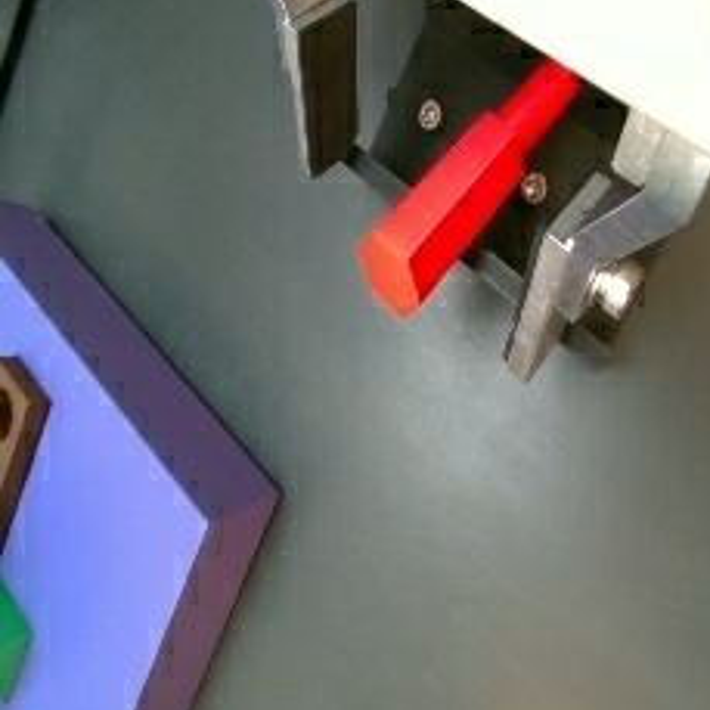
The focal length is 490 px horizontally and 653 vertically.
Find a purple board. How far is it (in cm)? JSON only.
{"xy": [137, 525], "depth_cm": 20.6}
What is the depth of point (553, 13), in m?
0.071
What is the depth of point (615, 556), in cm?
18.4
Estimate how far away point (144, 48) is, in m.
0.288
